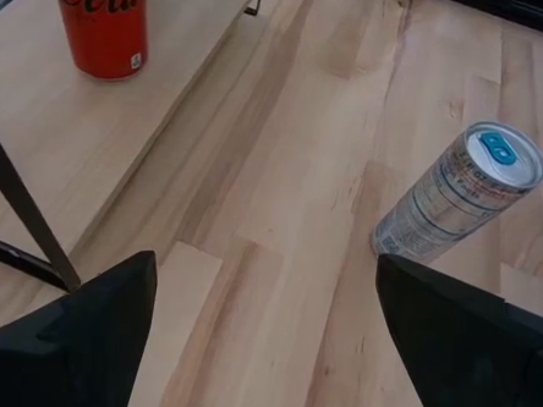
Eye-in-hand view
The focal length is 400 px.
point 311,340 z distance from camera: 12.0 inches.
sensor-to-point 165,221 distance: 12.9 inches.
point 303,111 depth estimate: 17.1 inches.
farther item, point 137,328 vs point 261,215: Point 261,215.
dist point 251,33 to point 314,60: 3.4 inches.
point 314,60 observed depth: 19.1 inches.
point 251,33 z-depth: 19.2 inches.
